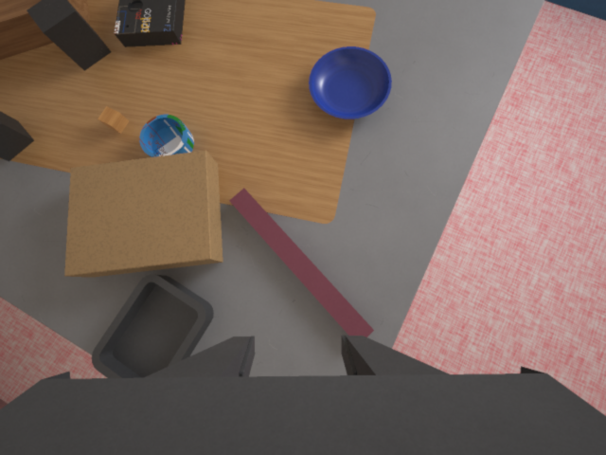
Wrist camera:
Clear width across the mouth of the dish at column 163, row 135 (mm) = 44
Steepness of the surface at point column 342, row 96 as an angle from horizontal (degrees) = 0
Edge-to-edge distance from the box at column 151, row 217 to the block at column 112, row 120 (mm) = 55
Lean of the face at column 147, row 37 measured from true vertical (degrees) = 1
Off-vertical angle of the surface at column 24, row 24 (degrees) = 0
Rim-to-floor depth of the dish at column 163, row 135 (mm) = 16
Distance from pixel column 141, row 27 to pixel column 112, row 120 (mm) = 123
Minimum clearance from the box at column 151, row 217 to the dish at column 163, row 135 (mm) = 5
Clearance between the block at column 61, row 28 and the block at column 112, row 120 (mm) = 82
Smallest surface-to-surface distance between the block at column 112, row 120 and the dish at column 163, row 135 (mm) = 39
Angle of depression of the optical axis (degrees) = 78
